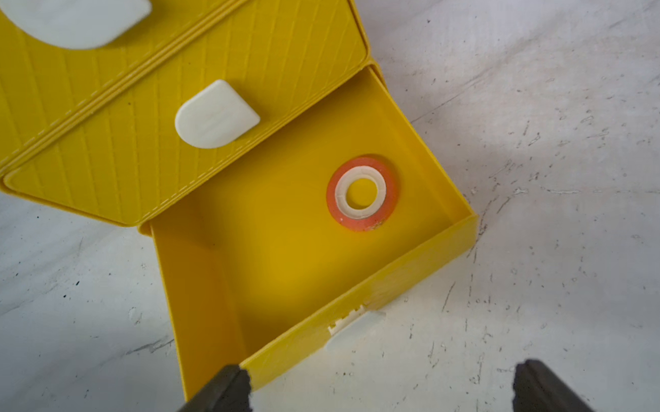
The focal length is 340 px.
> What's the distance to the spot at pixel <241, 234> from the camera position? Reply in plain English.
The distance between the lens and the spot at pixel <241, 234> is 0.297 m.
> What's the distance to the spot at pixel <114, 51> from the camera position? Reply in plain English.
The distance between the lens and the spot at pixel <114, 51> is 0.149 m.
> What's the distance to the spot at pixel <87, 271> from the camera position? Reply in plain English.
The distance between the lens and the spot at pixel <87, 271> is 0.363 m.
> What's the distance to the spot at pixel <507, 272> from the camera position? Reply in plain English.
The distance between the lens and the spot at pixel <507, 272> is 0.210 m.
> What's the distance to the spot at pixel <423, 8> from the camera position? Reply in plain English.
The distance between the lens and the spot at pixel <423, 8> is 0.308 m.
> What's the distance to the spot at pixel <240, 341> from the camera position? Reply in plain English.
The distance between the lens and the spot at pixel <240, 341> is 0.266 m.
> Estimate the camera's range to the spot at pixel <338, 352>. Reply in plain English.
The distance from the camera to the spot at pixel <338, 352> is 0.240 m.
